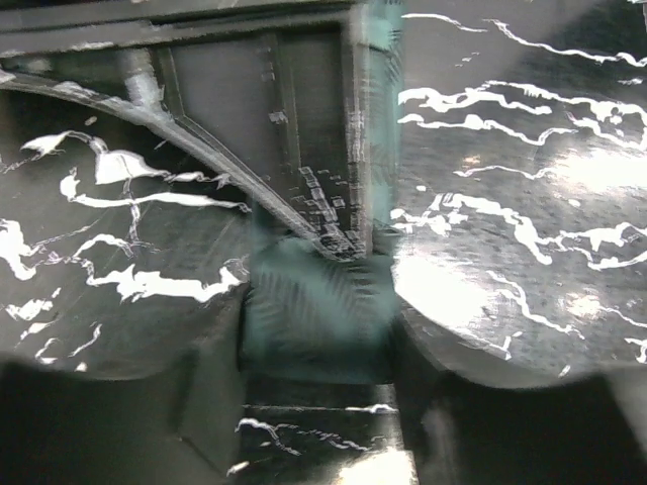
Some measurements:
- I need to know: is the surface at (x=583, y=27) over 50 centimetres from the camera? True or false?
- False.
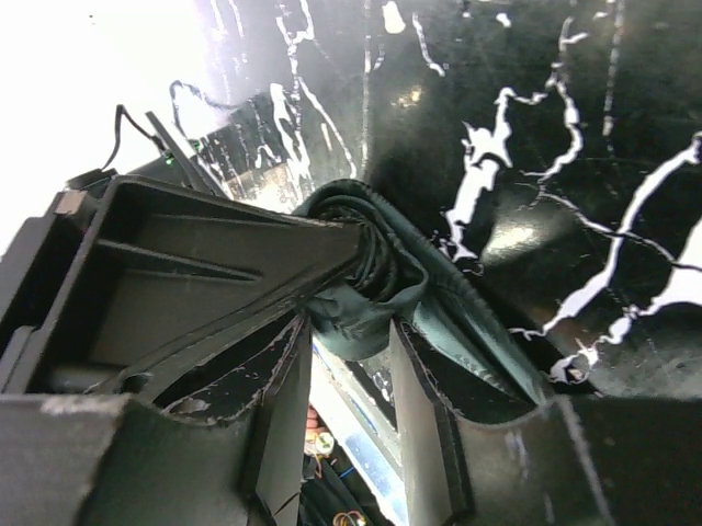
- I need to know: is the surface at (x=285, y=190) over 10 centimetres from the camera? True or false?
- True.
